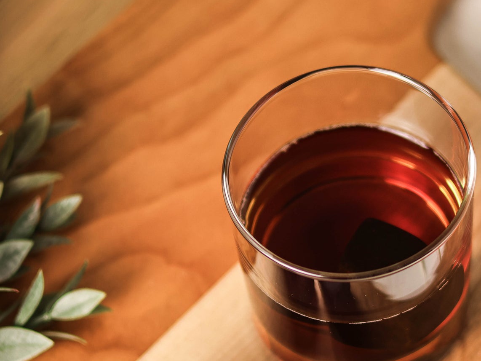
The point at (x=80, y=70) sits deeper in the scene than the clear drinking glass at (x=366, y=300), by 0.122 m.
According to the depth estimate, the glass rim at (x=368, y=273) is 0.322 m from the camera.
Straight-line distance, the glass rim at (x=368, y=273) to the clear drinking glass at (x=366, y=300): 0.014 m.
